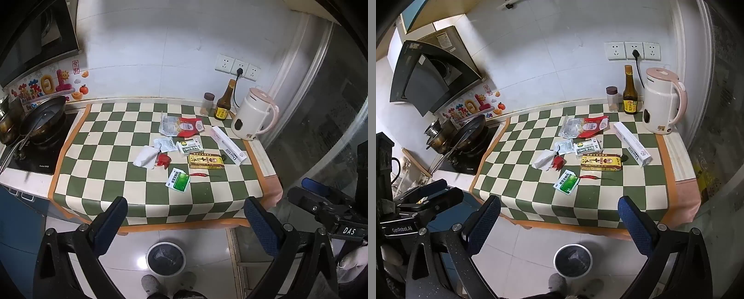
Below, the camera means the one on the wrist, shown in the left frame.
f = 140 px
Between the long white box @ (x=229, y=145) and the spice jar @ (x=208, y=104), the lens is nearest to the long white box.
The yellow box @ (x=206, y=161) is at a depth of 0.535 m.
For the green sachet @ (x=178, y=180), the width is 0.070 m.
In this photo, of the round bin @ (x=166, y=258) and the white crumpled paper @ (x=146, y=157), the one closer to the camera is the white crumpled paper.
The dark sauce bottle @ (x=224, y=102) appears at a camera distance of 0.679 m.
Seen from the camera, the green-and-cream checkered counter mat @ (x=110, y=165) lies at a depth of 0.460 m.
